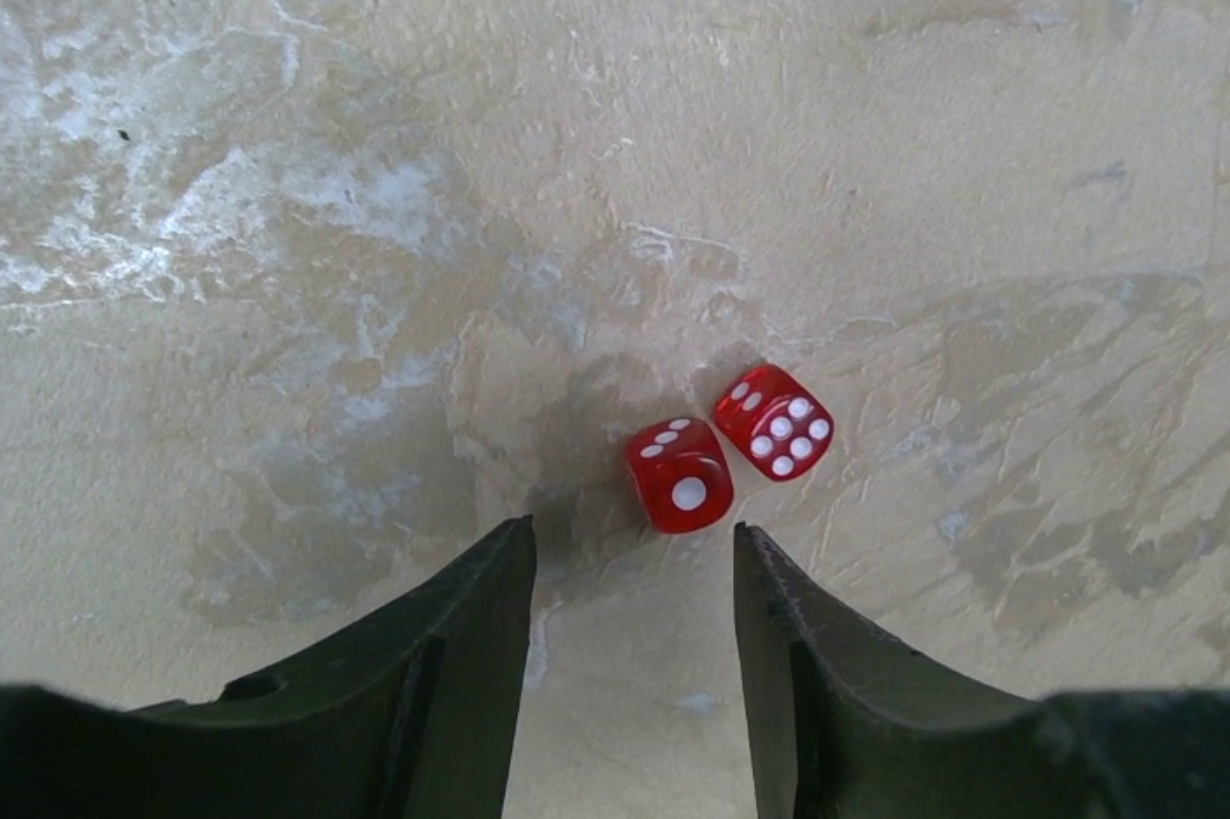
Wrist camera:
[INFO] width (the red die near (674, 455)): 1.8 centimetres
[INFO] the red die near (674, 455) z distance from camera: 14.4 centimetres
